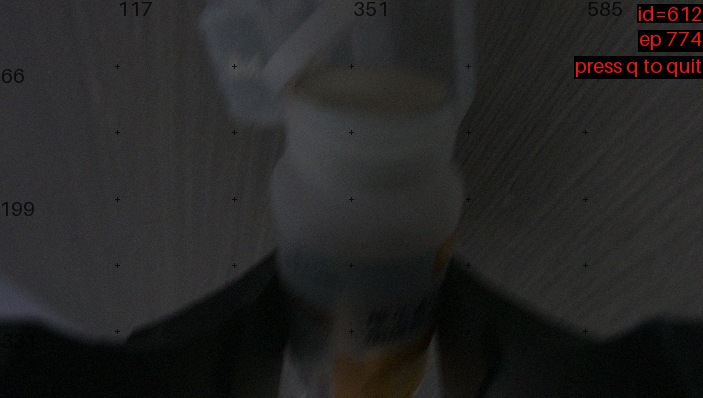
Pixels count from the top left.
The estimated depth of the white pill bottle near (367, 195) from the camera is 86 mm.
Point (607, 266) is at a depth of 140 mm.
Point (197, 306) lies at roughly 89 mm from the camera.
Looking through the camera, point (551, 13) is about 107 mm away.
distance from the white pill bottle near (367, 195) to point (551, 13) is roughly 74 mm
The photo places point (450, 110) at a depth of 85 mm.
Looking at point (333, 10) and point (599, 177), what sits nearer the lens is point (333, 10).
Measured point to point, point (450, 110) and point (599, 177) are 71 mm apart.
